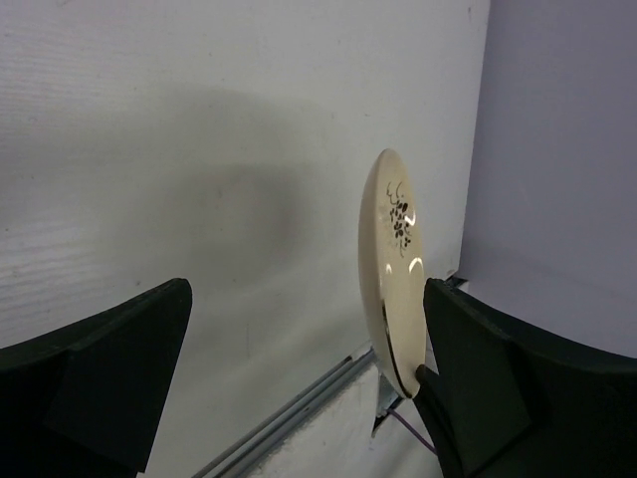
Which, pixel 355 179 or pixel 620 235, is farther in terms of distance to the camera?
pixel 620 235

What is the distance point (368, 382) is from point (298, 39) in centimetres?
40.2

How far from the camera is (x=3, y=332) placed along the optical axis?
17.3cm

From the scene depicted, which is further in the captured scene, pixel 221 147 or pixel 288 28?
pixel 288 28

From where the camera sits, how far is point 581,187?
62.2 cm

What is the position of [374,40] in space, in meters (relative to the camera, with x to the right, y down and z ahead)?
(0.052, -0.199, 0.376)

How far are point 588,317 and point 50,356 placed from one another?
2.570ft

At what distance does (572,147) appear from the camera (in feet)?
2.035

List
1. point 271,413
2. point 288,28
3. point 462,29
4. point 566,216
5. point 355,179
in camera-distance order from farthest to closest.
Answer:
point 566,216
point 462,29
point 355,179
point 271,413
point 288,28

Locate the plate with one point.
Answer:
[389,269]

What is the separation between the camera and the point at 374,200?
7.66 inches

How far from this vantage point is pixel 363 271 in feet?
0.636

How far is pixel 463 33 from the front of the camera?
1.835ft

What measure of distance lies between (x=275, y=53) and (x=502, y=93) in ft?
1.760

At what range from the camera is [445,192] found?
62.3 centimetres

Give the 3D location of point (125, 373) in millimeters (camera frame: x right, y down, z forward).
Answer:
(-51, 34, 101)

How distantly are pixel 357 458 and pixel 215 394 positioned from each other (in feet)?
1.026

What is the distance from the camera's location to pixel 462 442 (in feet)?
0.368
